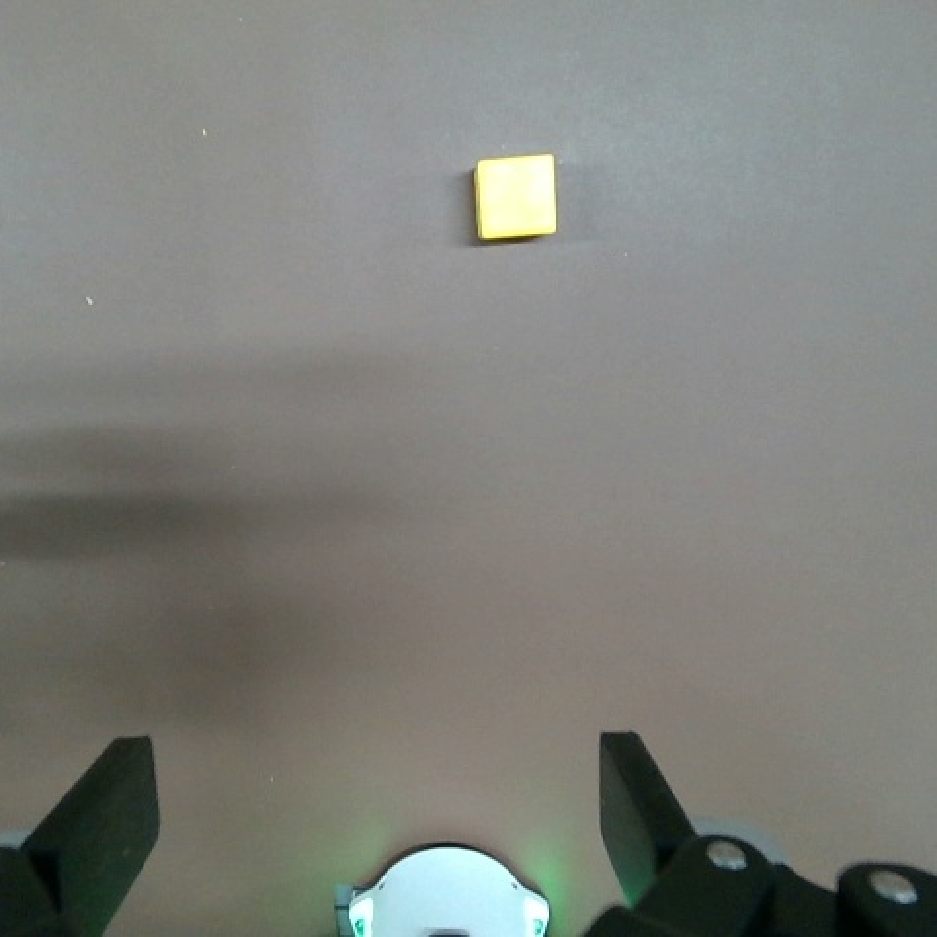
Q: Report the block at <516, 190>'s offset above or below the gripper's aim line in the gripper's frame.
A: Shift 20.6 cm up.
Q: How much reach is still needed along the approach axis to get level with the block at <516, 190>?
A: Roughly 36.4 cm ahead of the tips.
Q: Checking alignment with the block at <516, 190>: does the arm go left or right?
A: Right, that's it.
